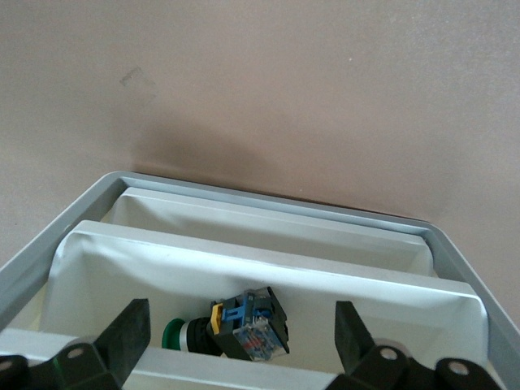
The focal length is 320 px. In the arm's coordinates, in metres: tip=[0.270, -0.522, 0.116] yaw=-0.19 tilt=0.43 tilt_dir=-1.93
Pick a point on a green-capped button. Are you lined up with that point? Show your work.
Green-capped button: at (243, 324)
Going straight down, the gripper lands at: (249, 271)
Offset right in the image ≈ -0.003 m
Offset up in the image ≈ -0.025 m
Image right, in the arm's axes = (cos(yaw), sin(yaw)) = (cos(-0.19), sin(-0.19)) = (0.982, -0.189)
Image up, in the arm's axes = (-sin(yaw), cos(yaw)) = (0.189, 0.982)
Move = offset right × image right + offset up × image up = -0.003 × (0.982, -0.189) + (-0.025) × (0.189, 0.982) = (-0.008, -0.024) m
New position = tip + move = (0.270, -0.522) + (-0.008, -0.024) = (0.262, -0.546) m
Distance to move = √((-0.008)² + (-0.024)²) = 0.025 m
Lined up (within 0.02 m)? 0.025 ≥ 0.02, so no
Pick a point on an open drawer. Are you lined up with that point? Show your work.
Open drawer: at (268, 214)
Going straight down, the gripper lands at: (249, 271)
Offset right in the image ≈ 0.007 m
Offset up in the image ≈ -0.002 m
Image right, in the arm's axes = (cos(yaw), sin(yaw)) = (cos(-0.19), sin(-0.19)) = (0.982, -0.189)
Image up, in the arm's axes = (-sin(yaw), cos(yaw)) = (0.189, 0.982)
Move = offset right × image right + offset up × image up = 0.007 × (0.982, -0.189) + (-0.002) × (0.189, 0.982) = (0.006, -0.003) m
New position = tip + move = (0.270, -0.522) + (0.006, -0.003) = (0.276, -0.525) m
Distance to move = √(0.006² + (-0.003)²) = 0.007 m
Lined up (within 0.02 m)? 0.007 < 0.02, so yes
